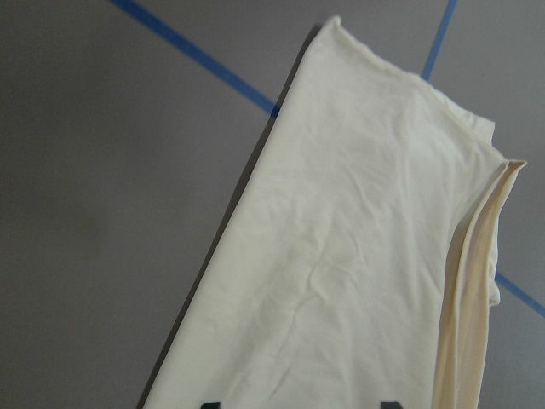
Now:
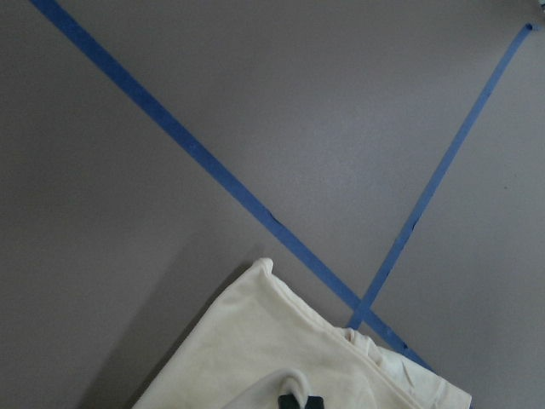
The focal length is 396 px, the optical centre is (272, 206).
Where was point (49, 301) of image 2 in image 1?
[122, 281]
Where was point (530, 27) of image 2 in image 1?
out of view
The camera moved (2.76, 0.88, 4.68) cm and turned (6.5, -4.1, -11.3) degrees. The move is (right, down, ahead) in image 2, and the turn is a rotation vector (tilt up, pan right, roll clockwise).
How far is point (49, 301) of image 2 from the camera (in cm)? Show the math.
Match in image 1: (122, 281)
Lens distortion: small
Without the rotation = (122, 281) rotated by (-6.5, 4.1, 11.3) degrees = (134, 297)
Disparity in x = 134 - 49 = 85 px
Pixels from centre = 134 - 272 = -138 px
Depth = (focal length · move right - pixels from centre · move ahead) / disparity = (396 · 2.76 - (-138) · 4.68) / 85 = (1092.96 - (-645.84)) / 85 = 1738.8 / 85 = 20.5 cm
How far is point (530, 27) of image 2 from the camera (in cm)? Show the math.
Match in image 1: out of view, so can't triangulate
Depth by eye ≈ 40.9 cm
